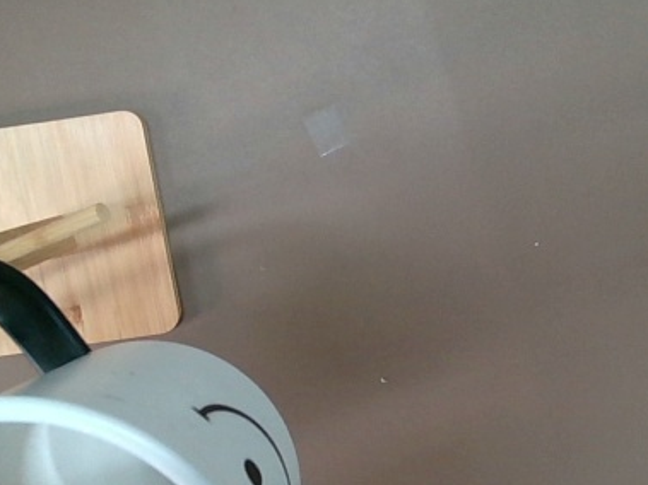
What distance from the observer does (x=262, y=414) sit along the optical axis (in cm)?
18.5

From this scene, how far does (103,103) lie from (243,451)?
37.7 centimetres

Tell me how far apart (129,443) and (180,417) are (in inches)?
0.80

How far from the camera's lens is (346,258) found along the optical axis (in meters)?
0.488

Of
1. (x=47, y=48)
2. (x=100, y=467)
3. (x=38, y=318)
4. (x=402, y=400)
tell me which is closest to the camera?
(x=38, y=318)

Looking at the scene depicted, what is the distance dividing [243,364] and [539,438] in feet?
0.788

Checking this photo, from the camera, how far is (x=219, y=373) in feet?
0.608

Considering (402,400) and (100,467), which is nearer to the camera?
(100,467)

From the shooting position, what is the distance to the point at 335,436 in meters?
0.506

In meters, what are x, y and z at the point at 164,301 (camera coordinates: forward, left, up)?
(0.480, 0.116, -0.043)

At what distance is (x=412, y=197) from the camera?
0.483 meters

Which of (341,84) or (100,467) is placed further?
(341,84)

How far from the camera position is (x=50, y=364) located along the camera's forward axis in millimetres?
150

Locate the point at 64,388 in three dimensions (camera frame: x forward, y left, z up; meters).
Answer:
(0.125, 0.050, -0.028)

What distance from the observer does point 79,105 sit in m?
0.467

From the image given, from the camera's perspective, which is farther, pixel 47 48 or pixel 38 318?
pixel 47 48

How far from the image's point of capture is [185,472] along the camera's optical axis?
115 millimetres

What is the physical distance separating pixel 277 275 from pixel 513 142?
19.4 cm

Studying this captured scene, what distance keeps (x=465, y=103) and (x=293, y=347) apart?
21.6 cm

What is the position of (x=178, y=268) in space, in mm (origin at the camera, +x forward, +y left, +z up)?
(486, 107, -20)

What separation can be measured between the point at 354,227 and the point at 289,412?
150 millimetres

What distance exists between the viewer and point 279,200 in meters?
0.481

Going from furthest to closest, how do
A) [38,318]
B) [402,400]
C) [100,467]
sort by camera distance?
[402,400] > [100,467] > [38,318]
